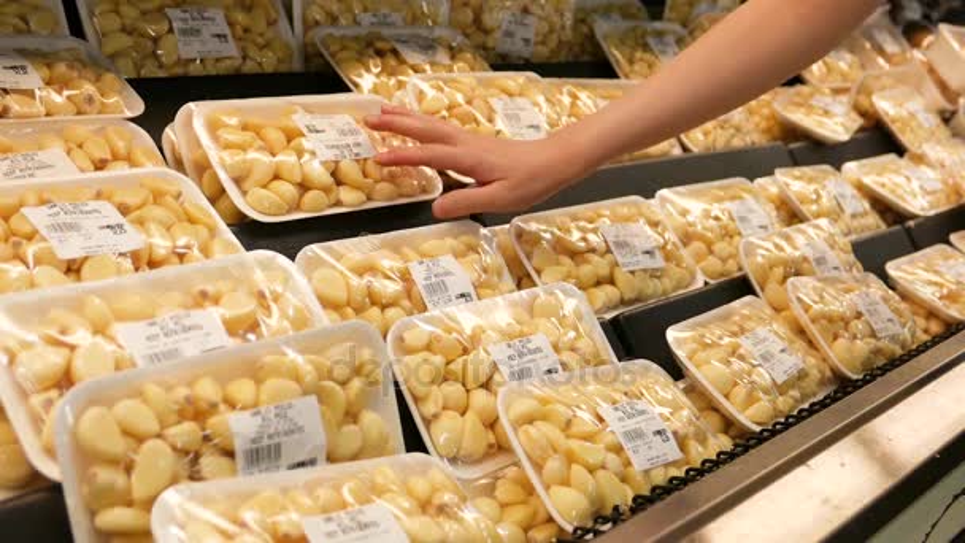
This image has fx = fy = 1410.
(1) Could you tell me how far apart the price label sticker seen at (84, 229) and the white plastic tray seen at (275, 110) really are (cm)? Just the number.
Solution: 18.9
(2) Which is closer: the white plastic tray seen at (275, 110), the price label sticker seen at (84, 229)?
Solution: price label sticker
